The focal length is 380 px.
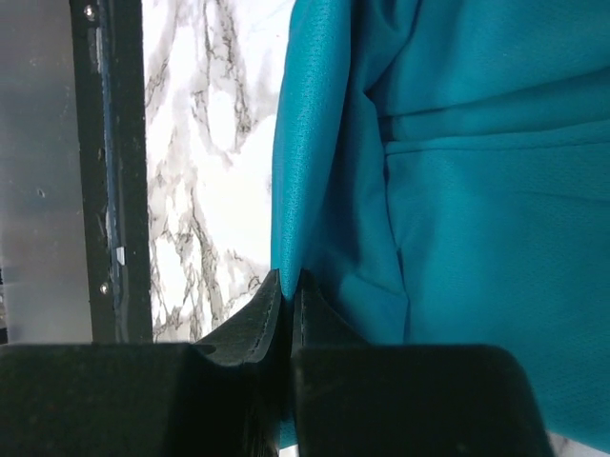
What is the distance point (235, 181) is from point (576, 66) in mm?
164

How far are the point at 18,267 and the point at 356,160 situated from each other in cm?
62.4

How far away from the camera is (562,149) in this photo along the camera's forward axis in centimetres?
11.3

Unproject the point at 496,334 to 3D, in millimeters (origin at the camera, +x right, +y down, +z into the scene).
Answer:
(65, 36, 128)

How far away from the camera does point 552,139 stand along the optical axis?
11.4cm

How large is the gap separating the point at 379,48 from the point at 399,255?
0.260 ft

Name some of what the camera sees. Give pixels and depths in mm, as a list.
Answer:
- t-shirt (457, 190): 133 mm

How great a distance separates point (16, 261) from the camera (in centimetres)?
56.7

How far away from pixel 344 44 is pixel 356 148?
0.039 metres

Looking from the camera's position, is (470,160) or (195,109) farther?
(195,109)

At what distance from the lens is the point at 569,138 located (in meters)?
0.111

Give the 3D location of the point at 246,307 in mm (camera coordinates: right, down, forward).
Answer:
(-17, 22, 104)

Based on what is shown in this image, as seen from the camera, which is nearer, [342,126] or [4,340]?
[342,126]

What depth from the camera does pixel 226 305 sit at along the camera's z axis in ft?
0.779

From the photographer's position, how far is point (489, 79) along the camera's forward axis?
0.120 m

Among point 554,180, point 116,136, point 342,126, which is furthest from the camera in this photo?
point 116,136

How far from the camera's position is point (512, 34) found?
11.4cm

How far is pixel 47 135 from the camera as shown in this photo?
417 mm
